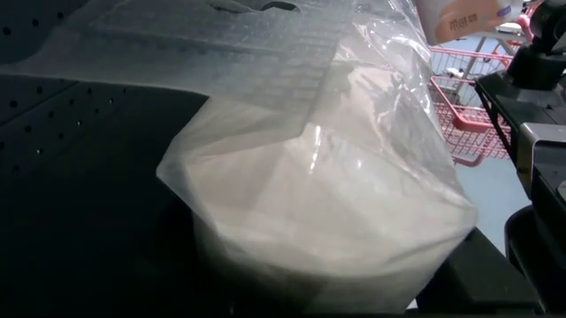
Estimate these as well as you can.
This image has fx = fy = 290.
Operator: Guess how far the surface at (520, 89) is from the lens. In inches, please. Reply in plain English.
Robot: Maybe 19.0 in.
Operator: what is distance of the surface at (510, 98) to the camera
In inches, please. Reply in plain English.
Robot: Around 18.7 in.
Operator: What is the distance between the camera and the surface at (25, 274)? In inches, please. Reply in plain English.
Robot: It's about 8.4 in away.
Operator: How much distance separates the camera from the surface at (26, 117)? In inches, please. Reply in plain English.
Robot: Maybe 10.3 in.
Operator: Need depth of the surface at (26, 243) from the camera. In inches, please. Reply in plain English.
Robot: Its depth is about 9.0 in.
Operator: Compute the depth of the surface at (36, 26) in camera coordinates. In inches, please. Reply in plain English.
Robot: That's 10.5 in.
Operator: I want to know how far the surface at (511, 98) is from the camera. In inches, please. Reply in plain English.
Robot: Roughly 18.7 in.
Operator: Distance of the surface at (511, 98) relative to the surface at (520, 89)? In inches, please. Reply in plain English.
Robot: Estimated: 1.1 in.
